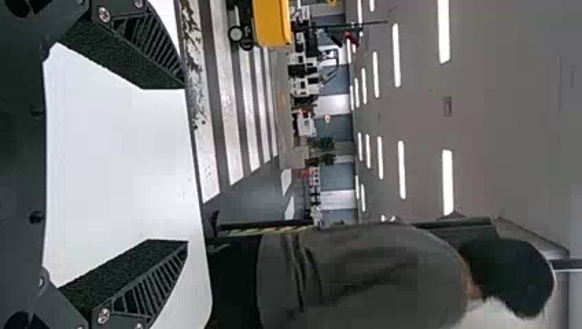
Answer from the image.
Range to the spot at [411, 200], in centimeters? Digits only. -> 582.4
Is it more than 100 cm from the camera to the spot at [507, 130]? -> yep
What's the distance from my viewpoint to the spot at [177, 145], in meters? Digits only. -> 0.583
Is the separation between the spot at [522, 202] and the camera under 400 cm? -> yep
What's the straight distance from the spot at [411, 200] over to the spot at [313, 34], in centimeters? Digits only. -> 604.5
